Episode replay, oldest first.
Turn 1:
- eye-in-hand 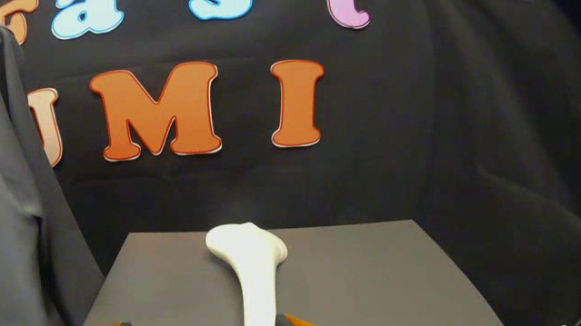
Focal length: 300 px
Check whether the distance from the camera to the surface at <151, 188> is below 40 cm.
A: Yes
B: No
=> B
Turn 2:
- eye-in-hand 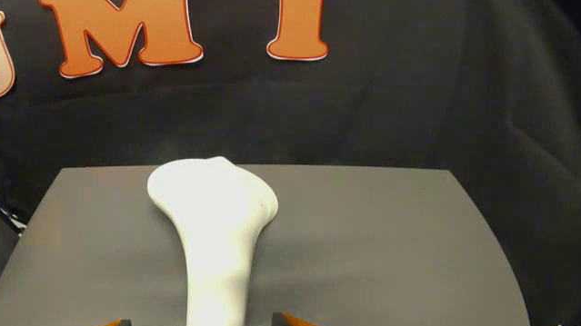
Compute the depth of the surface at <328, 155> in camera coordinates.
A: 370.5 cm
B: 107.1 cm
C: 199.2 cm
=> B
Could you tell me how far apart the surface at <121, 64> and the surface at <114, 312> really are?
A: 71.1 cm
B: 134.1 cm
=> A
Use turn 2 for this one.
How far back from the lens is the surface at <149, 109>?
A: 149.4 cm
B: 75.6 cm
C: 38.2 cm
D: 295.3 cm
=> B
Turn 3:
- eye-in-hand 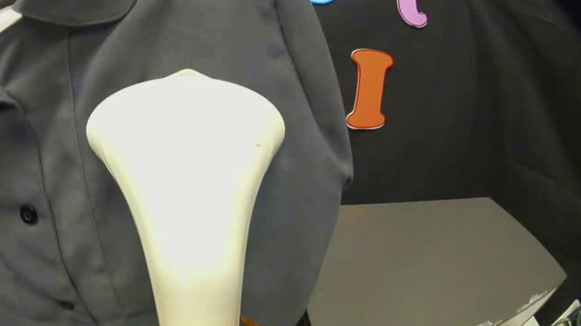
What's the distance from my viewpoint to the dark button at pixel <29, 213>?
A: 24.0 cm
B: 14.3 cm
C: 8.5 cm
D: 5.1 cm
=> B
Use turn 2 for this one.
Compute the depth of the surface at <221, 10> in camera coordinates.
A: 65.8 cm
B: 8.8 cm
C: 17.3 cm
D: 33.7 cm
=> A
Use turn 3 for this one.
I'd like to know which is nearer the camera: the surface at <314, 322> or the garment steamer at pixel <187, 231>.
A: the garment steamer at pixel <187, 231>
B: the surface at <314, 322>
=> A
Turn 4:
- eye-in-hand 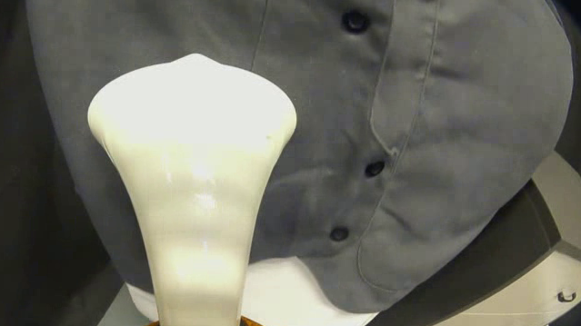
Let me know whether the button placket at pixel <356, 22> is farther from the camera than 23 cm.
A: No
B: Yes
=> A
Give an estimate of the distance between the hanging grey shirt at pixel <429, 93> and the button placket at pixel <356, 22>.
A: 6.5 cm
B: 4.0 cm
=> A
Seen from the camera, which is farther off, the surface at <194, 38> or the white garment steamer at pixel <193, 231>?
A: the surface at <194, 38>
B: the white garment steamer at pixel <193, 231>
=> A
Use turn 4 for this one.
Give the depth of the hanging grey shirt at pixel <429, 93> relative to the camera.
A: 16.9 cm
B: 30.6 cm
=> A
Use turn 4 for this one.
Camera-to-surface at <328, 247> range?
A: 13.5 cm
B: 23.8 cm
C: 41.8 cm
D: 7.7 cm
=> B
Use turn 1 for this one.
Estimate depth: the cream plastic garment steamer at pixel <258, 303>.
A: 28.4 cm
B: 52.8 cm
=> A
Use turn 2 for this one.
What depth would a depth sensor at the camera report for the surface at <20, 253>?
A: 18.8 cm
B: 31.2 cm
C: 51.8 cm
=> A
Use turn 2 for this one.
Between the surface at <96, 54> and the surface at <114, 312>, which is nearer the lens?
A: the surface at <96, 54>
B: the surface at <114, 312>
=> B
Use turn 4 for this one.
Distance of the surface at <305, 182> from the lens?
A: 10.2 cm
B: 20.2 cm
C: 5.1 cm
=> B
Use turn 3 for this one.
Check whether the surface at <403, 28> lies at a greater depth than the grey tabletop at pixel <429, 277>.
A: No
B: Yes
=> B
